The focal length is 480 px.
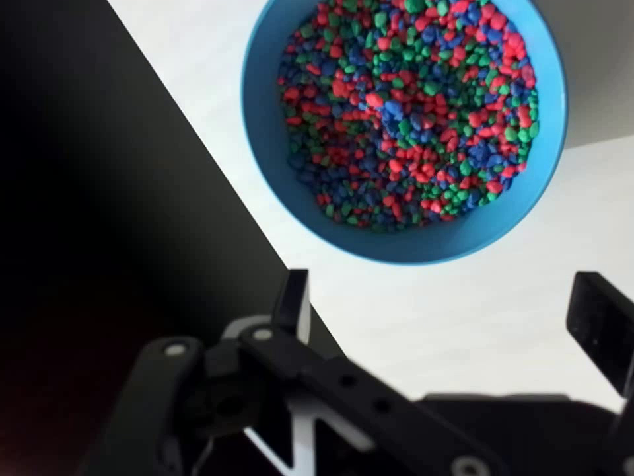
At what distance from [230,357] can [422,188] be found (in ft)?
0.710

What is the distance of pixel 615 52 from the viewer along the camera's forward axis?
26.2cm

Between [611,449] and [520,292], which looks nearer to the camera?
[611,449]

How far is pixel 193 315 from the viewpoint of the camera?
3.311 ft

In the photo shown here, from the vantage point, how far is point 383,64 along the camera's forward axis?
10.69 inches

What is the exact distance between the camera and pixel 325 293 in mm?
434

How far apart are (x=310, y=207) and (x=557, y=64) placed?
0.540ft

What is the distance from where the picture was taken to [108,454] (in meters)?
0.081

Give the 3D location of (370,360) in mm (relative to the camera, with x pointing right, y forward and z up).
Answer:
(51, 459, -117)

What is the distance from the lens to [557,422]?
0.284 ft

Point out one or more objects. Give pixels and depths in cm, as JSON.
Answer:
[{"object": "bowl", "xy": [410, 245], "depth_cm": 30.1}]

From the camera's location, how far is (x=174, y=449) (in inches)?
3.43

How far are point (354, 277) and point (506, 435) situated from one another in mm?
328

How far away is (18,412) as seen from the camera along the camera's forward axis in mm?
694

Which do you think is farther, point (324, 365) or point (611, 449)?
point (324, 365)

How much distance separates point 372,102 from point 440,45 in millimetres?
47

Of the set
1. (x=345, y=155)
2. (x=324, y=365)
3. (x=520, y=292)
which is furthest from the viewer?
(x=520, y=292)

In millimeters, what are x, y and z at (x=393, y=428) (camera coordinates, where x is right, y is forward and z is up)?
(12, 77, -31)
